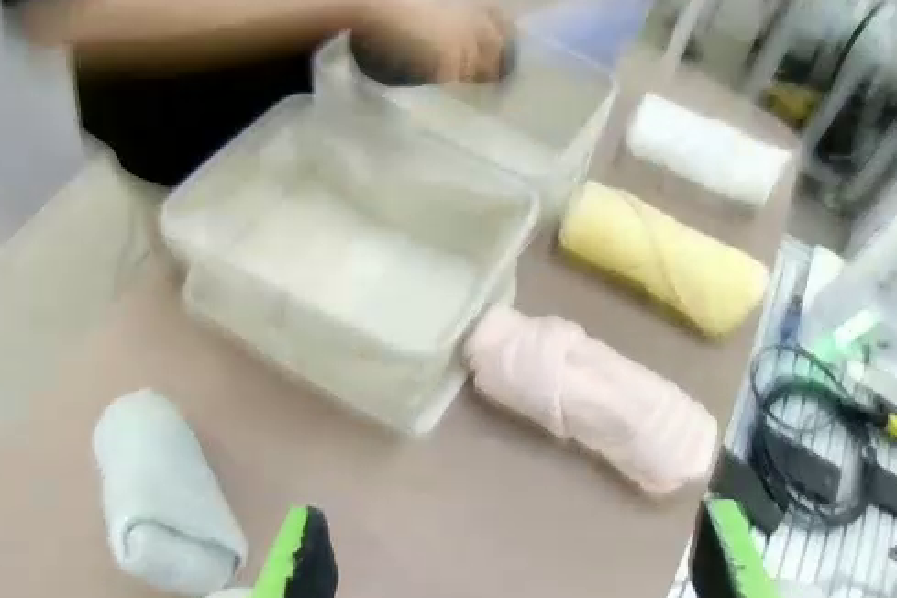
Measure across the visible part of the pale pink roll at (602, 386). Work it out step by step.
Actual size: about 8.4 cm
Edges: (572, 437), (621, 356)
Apparent size = sqrt((621 - 572)^2 + (437 - 356)^2) = 95 px
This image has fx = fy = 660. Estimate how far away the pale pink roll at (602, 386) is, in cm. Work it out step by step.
Depth = focal length * actual size / apparent size = 660 * 8.4 / 95 = 58.4 cm
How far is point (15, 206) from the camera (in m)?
1.586
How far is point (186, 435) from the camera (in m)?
0.502
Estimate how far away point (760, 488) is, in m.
0.787
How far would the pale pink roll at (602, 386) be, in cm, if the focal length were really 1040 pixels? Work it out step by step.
Depth = focal length * actual size / apparent size = 1040 * 8.4 / 95 = 92.0 cm
